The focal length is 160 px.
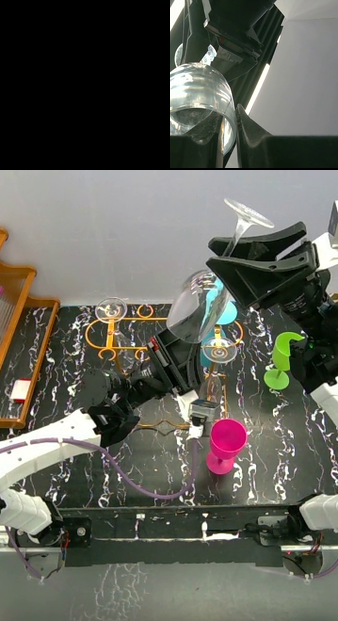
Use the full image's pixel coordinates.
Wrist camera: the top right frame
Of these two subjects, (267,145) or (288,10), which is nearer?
(267,145)

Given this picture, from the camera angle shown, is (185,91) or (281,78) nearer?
(185,91)

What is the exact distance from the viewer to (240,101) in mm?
2463

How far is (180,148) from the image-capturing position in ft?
0.11

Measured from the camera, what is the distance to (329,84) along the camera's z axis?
701 mm

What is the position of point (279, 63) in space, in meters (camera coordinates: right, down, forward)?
(0.129, -0.107, 0.888)

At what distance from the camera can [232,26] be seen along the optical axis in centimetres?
17.8

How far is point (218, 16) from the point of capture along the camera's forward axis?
16.5cm

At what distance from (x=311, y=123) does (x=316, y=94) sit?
11.8 cm

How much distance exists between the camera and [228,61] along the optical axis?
196 millimetres

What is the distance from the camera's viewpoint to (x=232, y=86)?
228.4 centimetres

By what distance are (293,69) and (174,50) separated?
1.24 meters

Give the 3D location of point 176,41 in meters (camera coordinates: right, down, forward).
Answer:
(-0.765, -0.425, 1.544)

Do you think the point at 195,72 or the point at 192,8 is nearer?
the point at 195,72

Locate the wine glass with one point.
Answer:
[193,98]

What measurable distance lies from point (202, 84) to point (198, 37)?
2.70 inches

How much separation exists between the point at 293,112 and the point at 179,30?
54.34 inches

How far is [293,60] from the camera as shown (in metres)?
0.85
